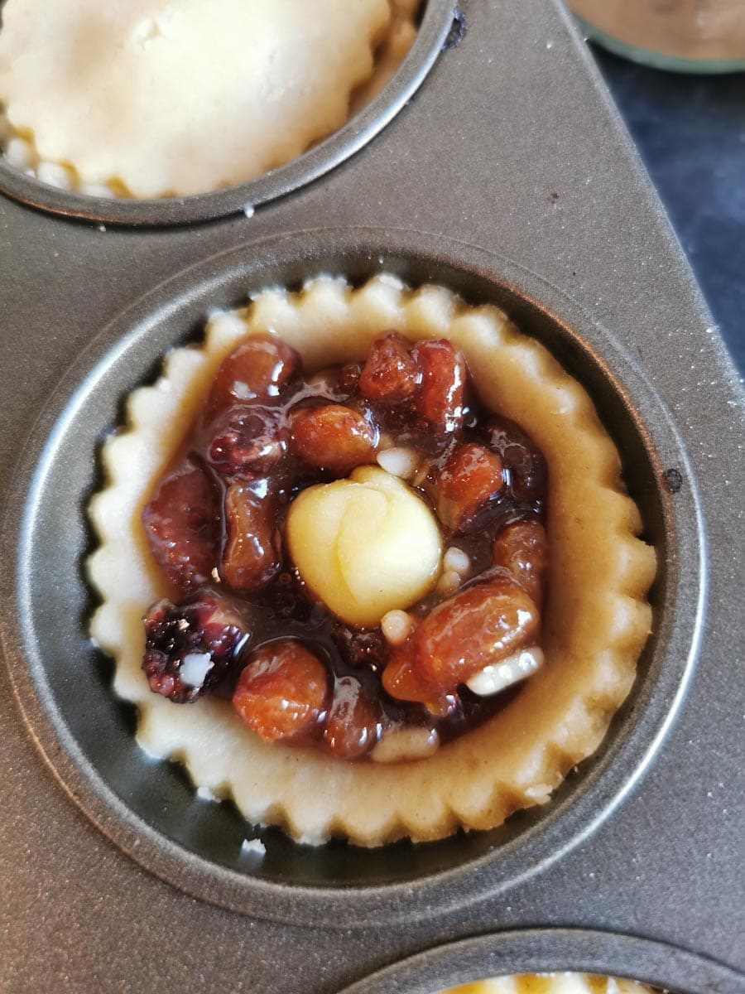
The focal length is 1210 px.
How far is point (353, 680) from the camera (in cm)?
14.3
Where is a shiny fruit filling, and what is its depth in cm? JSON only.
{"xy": [348, 550], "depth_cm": 14.1}
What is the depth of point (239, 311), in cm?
15.4
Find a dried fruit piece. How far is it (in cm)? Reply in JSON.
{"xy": [473, 631], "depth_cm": 13.4}
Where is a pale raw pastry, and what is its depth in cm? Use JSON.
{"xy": [573, 610], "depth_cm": 14.1}
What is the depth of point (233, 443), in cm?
14.5
